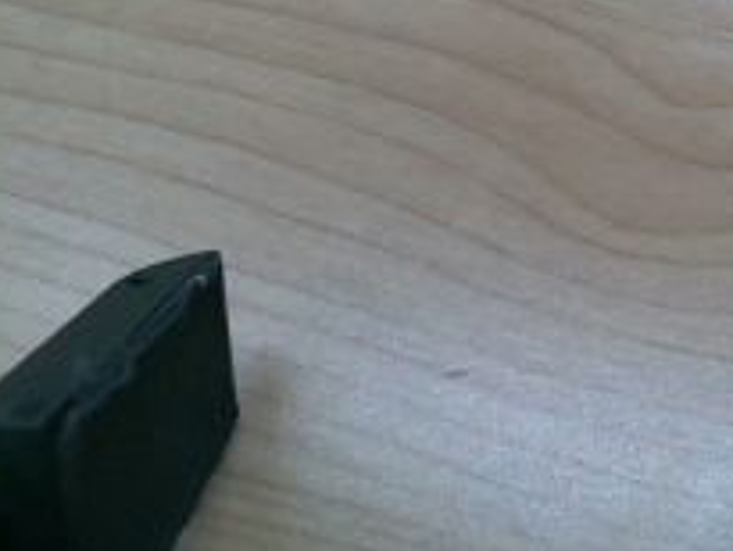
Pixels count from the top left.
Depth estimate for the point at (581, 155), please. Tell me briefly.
Relative to the camera, the point at (581, 155) sits at a depth of 0.118 m.
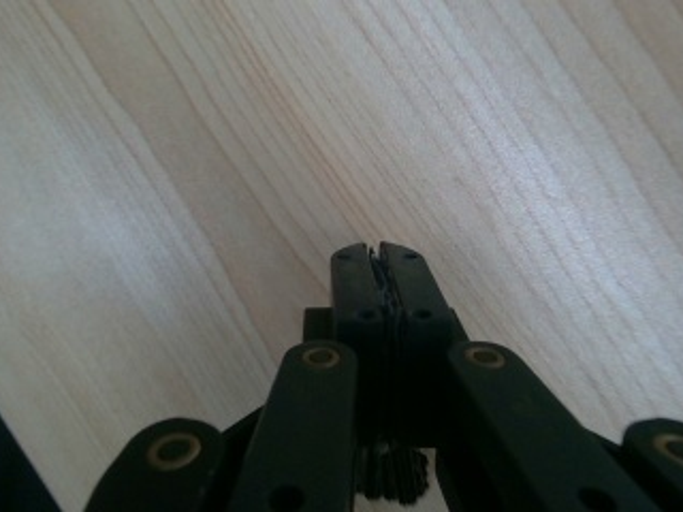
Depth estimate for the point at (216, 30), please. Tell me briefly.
Relative to the camera, the point at (216, 30) sits at a depth of 0.127 m.
